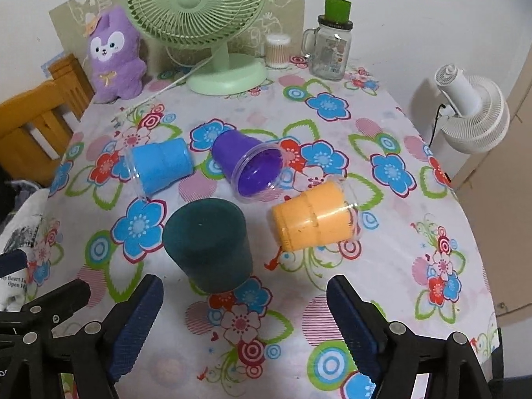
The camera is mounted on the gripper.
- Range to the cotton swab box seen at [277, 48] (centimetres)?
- approx. 43.3cm
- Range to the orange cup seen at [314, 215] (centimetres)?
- approx. 22.6cm
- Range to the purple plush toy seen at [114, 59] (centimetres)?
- approx. 37.7cm
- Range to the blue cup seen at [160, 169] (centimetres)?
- approx. 28.2cm
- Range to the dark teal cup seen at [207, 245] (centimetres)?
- approx. 16.6cm
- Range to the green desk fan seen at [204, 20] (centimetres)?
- approx. 26.8cm
